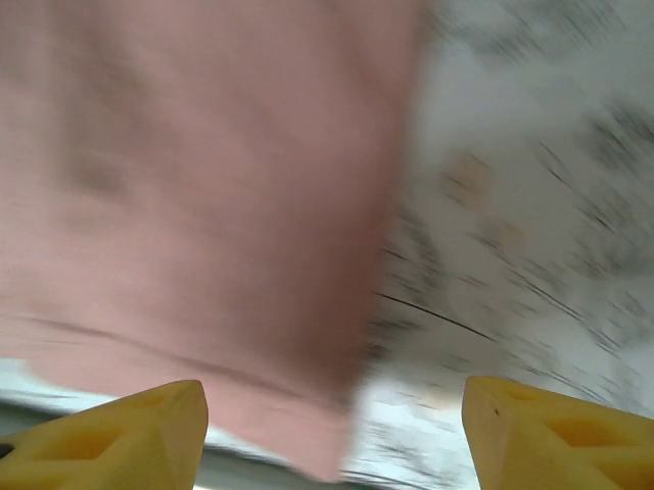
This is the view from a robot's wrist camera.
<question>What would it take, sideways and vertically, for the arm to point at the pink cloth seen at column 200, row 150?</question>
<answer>Left by 4.2cm; up by 4.5cm</answer>
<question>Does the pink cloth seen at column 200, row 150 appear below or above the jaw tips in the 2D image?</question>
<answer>Above</answer>
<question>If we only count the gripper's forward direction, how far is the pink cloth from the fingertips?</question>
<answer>5.8cm</answer>
